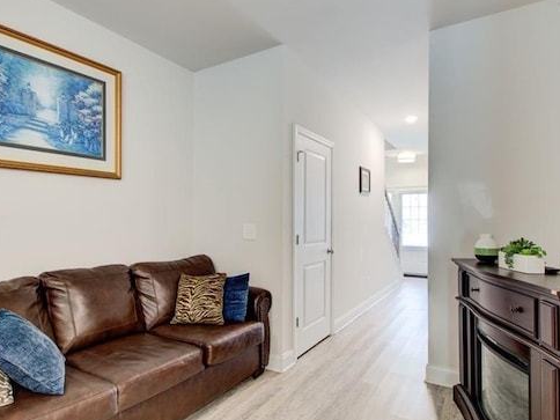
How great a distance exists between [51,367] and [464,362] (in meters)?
2.31

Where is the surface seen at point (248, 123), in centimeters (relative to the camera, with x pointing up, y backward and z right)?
(77, -316, -28)

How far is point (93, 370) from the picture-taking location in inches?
71.8

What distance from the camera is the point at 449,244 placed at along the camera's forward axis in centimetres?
265

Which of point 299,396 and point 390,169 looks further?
point 390,169

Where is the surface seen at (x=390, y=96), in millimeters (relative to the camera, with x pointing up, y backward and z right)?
(1376, -4260, 1351)

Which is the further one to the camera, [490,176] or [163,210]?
[163,210]

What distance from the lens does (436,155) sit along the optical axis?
2.72 metres

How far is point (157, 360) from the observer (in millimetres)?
1964

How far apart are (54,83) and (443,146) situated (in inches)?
112

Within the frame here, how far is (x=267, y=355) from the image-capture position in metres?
2.82

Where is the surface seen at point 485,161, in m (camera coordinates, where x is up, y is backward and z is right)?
(0.36, -2.55, 1.52)

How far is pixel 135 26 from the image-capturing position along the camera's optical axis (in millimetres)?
2741

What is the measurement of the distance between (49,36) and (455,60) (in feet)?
9.55

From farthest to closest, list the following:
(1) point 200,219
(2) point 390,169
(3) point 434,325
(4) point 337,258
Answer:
(2) point 390,169, (4) point 337,258, (1) point 200,219, (3) point 434,325

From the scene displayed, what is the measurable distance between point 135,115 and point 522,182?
3025mm

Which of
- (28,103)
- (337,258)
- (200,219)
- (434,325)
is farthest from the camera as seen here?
(337,258)

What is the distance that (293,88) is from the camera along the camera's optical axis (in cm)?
318

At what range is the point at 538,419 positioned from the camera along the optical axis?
1.32m

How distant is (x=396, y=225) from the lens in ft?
23.0

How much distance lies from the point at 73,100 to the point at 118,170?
57cm

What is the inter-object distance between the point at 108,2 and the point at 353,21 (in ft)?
5.69
